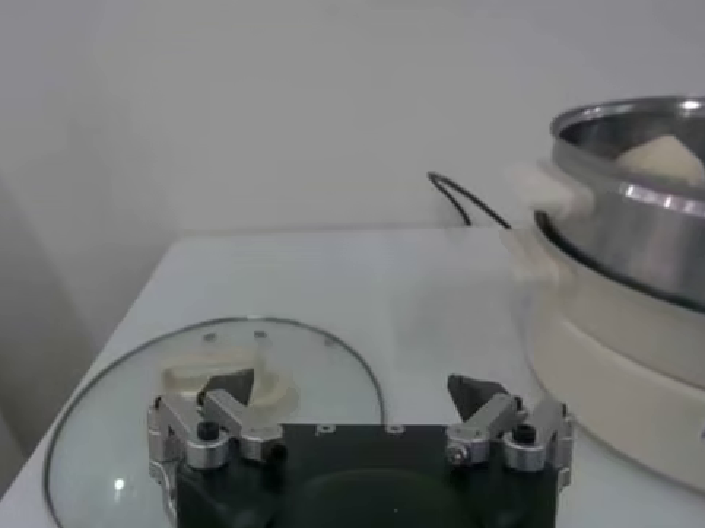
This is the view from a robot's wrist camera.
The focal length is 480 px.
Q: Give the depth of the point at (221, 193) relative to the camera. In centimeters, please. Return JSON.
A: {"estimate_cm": 70.5}
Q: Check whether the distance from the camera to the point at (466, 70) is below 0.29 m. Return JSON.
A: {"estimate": false}
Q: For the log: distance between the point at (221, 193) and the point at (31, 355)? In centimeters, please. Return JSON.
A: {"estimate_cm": 48.5}
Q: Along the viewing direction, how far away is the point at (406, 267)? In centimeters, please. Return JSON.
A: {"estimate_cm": 64.2}
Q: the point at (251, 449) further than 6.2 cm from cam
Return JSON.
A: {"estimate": true}
